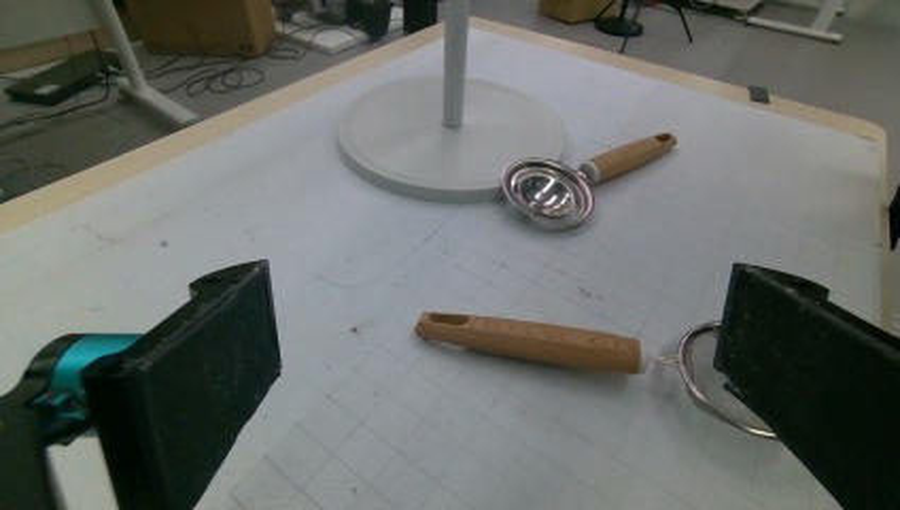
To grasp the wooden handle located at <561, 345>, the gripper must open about 20mm.
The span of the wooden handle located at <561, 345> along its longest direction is 116mm.
